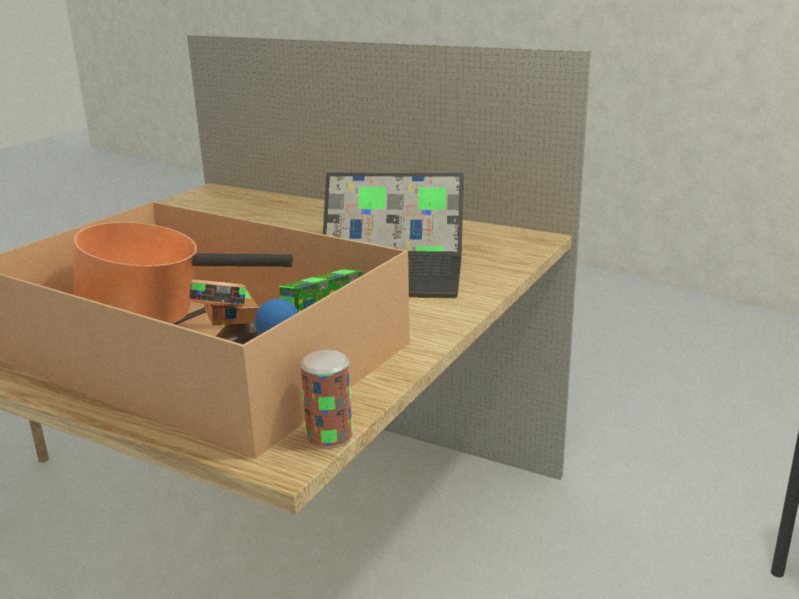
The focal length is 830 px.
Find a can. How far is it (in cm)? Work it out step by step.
Position in the image: (326, 398)
Endpoints: (324, 350), (329, 446)
Apparent size = √((329 - 324)² + (446 - 350)²) = 96 px
Actual size ≈ 13.2 cm
Depth = focal length × actual size / apparent size = 830 × 13.2 / 96 = 114.1 cm
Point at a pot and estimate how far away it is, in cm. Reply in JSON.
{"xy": [147, 282], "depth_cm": 134.8}
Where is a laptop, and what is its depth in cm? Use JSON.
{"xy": [404, 222], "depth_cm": 181.1}
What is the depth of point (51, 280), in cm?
149.2
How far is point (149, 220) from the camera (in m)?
1.658
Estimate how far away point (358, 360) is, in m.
1.300
